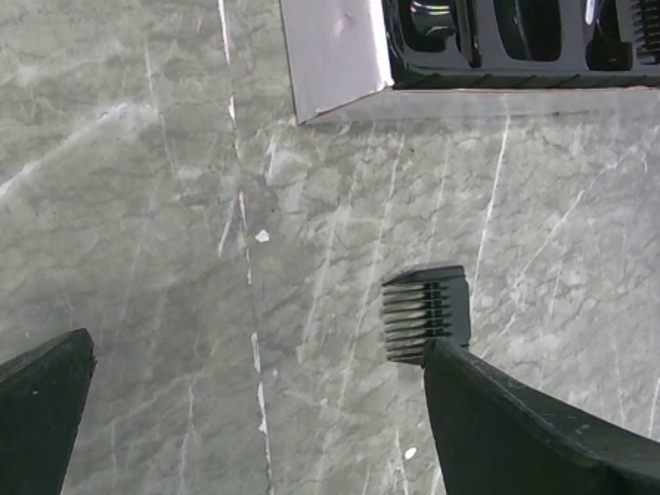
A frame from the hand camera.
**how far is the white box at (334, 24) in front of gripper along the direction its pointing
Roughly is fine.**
Measured along the approach axis, the fingertips are short of the white box at (334, 24) by 6 inches.

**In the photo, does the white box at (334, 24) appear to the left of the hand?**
Nope.

